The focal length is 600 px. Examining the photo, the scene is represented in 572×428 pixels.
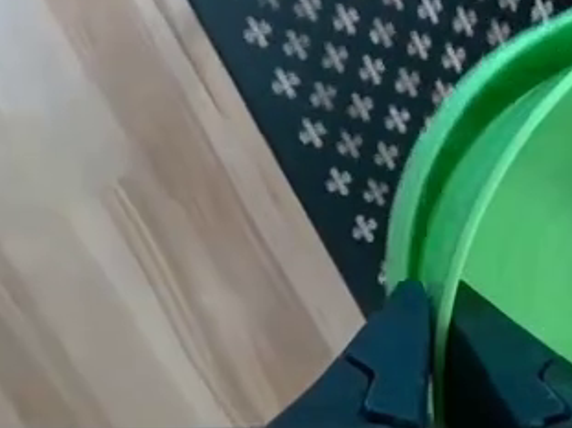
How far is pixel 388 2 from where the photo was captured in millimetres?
167

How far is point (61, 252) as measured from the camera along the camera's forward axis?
0.307 metres

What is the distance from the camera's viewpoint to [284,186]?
0.307 meters

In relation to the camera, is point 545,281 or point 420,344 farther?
point 545,281

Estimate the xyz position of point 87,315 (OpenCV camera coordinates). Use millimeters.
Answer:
(-96, 50, 311)

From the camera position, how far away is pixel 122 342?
1.027ft

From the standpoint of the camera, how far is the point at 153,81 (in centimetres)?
30.0

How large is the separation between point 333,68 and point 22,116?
18.9 cm

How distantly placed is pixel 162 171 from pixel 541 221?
21.2 centimetres

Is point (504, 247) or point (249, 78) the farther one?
point (249, 78)

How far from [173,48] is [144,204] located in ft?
0.255

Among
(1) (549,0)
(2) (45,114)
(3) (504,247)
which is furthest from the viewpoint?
(2) (45,114)

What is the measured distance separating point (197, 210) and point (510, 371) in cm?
25.1

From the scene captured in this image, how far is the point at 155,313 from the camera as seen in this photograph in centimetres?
31.2

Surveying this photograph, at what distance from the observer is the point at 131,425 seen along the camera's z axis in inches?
12.51

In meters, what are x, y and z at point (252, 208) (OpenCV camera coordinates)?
(-0.015, -0.003, 0.308)

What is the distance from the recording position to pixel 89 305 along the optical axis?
1.019 feet

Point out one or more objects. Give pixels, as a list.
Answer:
- black mesh tray [330,19]
